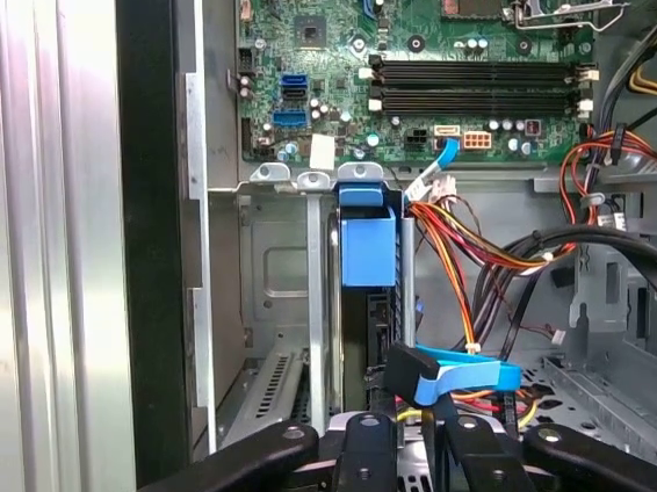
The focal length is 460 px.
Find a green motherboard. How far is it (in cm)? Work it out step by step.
Position in the image: (383, 44)
Edge pixels: (238, 52), (591, 52)
Span in pixels = 591 - 238 = 353 px
Real span ≈ 24.2 cm
Distance from the camera = focal length * real span / span in pixels = 460 * 24.2 / 353 = 31.5 cm
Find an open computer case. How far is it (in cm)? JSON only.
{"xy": [219, 230], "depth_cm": 27.8}
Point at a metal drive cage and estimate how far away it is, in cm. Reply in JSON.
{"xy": [279, 276], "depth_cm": 33.3}
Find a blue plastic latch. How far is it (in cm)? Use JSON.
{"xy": [369, 236], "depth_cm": 17.9}
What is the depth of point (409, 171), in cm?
33.2
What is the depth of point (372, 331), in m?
0.187
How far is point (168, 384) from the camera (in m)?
0.161
